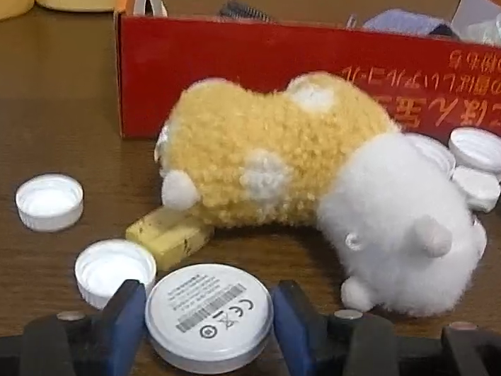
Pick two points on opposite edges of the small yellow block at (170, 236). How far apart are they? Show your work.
Physical size ~ 2.4 cm
Edge pixels: (148, 213), (190, 256)
Apparent size = sqrt((190 - 148)**2 + (256 - 213)**2) = 60 px
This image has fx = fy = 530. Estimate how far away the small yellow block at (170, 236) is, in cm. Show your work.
Depth = focal length * physical size / apparent size = 530 * 2.4 / 60 = 21.2 cm
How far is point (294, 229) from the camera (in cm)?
23.0
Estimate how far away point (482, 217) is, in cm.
24.5
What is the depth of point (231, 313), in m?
0.150
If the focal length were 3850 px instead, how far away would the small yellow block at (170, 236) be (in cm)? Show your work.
Depth = focal length * physical size / apparent size = 3850 * 2.4 / 60 = 154.0 cm
